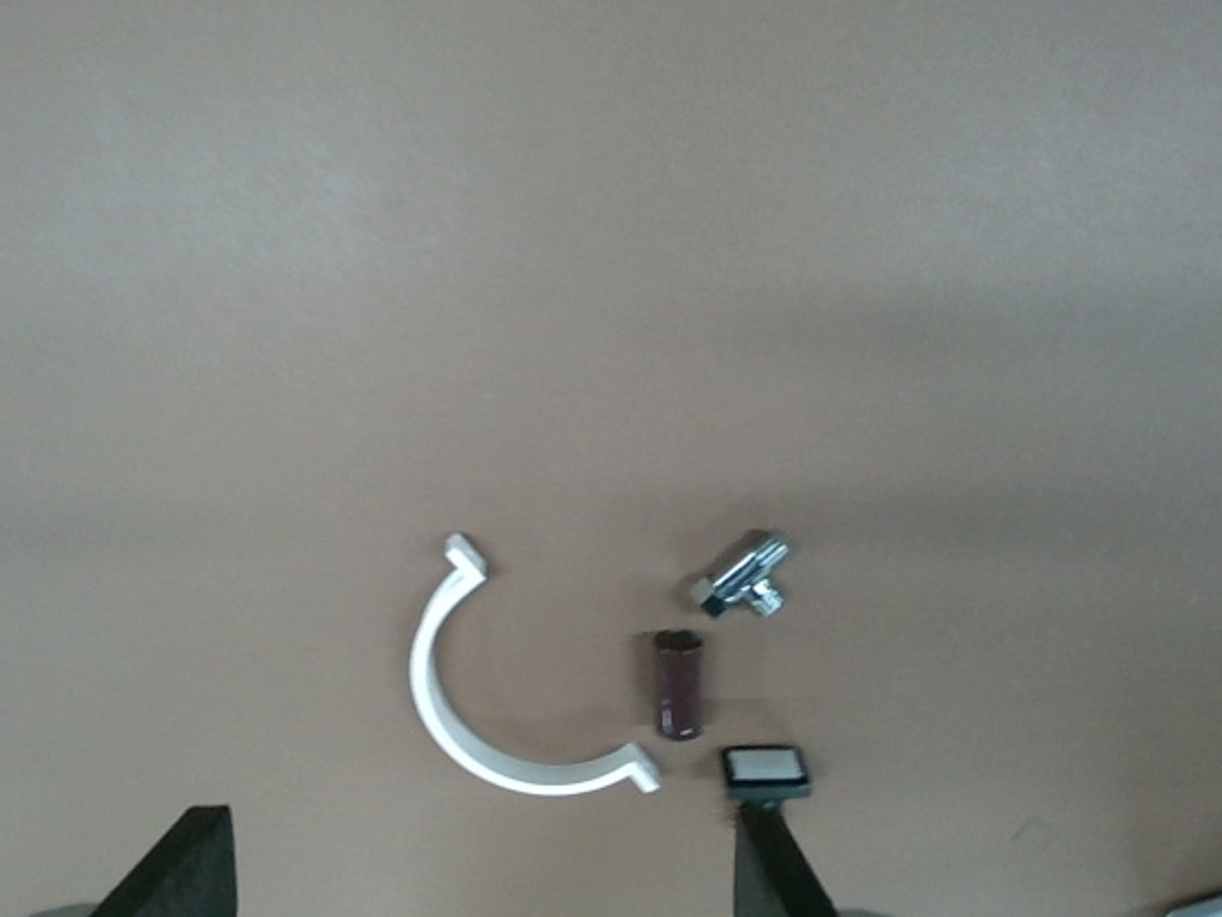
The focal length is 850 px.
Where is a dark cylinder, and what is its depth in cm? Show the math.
Pixel: (674, 646)
Endpoints: (677, 630), (680, 737)
Size in pixels = sqrt((680 - 677)^2 + (737 - 630)^2) = 107 px
Real size: about 6.5 cm
Depth = focal length * real size / size in pixels = 850 * 6.5 / 107 = 51.6 cm
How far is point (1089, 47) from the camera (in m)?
0.408
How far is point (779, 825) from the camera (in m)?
0.143
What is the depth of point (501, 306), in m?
0.462
